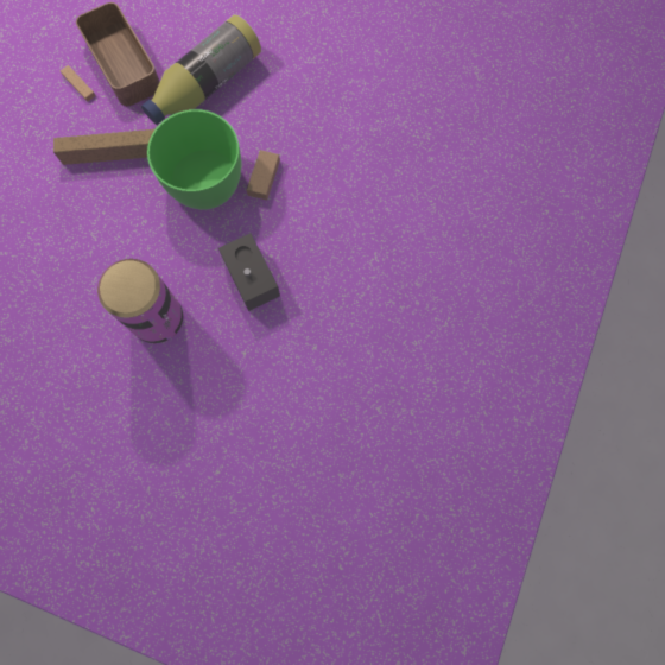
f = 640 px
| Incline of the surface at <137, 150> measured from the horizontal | 88 degrees |
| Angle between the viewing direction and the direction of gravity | 15 degrees |
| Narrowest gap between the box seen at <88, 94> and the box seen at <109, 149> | 7.1 cm |
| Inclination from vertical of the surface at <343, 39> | 90 degrees |
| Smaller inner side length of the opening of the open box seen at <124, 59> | 5.8 cm |
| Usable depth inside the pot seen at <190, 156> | 7.1 cm |
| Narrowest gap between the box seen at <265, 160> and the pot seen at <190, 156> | 1.2 cm |
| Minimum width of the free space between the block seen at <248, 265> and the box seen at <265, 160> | 6.3 cm |
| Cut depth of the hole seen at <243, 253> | 0.4 cm |
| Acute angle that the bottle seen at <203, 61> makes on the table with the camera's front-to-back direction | 42 degrees |
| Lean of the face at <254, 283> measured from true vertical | 89 degrees |
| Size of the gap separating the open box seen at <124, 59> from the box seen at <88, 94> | 2.3 cm |
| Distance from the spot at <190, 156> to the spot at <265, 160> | 10.3 cm |
